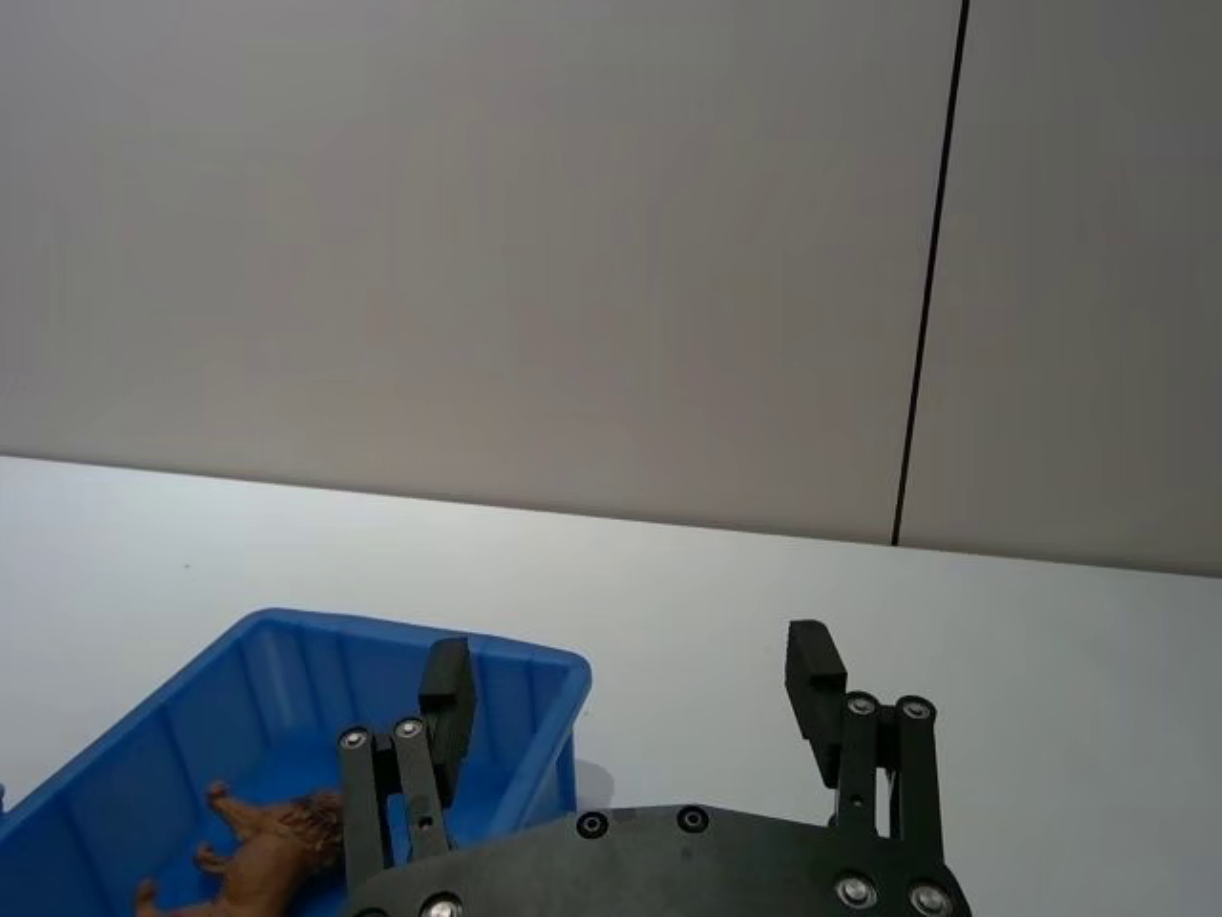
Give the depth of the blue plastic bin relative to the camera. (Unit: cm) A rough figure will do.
37 centimeters.

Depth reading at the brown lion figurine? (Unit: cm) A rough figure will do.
30 centimeters.

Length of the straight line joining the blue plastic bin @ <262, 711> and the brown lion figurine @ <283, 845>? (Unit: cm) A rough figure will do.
9 centimeters.

